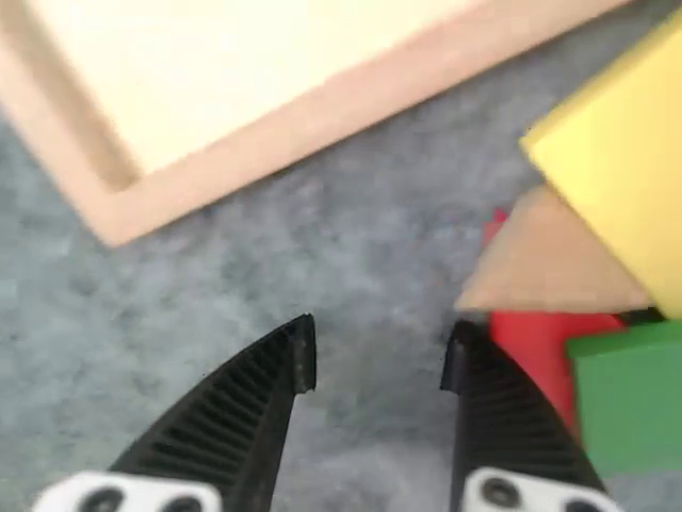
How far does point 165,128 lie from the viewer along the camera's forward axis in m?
0.102

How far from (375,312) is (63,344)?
8.8 centimetres

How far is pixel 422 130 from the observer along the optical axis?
10.1 cm

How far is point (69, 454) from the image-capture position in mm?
154

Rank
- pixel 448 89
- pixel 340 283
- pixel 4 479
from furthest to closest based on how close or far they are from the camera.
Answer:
1. pixel 4 479
2. pixel 340 283
3. pixel 448 89

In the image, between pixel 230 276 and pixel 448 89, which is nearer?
pixel 448 89

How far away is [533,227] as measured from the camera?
0.330 feet

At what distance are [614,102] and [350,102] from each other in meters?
0.049

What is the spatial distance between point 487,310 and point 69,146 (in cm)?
10.2

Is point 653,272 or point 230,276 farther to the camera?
point 230,276

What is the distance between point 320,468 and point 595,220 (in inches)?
4.19

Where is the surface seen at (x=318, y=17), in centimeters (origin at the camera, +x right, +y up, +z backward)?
(-0.6, 4.6, -9.3)

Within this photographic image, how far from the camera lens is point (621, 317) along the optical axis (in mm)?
116

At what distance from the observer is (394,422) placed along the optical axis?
13.8 cm

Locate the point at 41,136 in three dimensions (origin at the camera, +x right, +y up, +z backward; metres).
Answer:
(-0.065, 0.025, -0.101)

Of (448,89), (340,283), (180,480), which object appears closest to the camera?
(180,480)

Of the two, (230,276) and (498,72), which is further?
(230,276)

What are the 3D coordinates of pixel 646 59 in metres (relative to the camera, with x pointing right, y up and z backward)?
(0.051, 0.034, -0.083)

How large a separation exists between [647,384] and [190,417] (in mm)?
94

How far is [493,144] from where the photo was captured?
10.1 centimetres

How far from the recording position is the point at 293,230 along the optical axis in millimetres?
114

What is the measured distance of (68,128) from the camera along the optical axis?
10.1 centimetres

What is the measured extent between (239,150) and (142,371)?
0.075 metres
